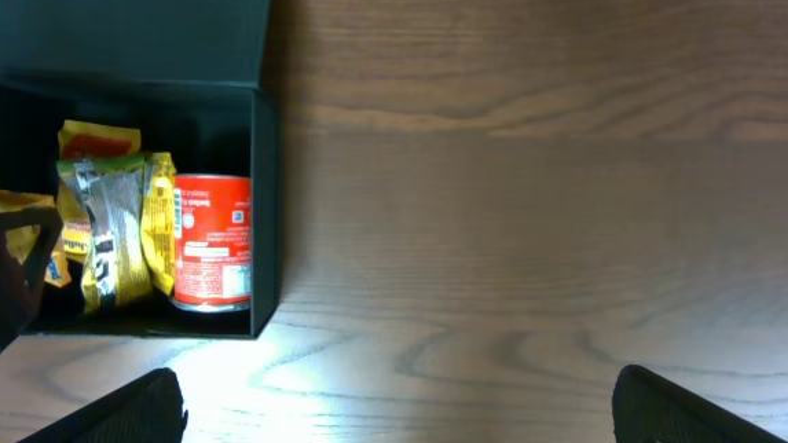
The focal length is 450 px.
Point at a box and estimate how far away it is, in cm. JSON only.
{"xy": [136, 59], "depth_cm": 29.8}
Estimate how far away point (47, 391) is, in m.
0.404
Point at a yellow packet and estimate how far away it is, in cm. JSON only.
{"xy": [157, 212], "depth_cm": 34.8}
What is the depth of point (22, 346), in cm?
39.7
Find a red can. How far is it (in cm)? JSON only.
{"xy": [212, 197], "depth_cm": 32.7}
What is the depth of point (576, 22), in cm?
39.0
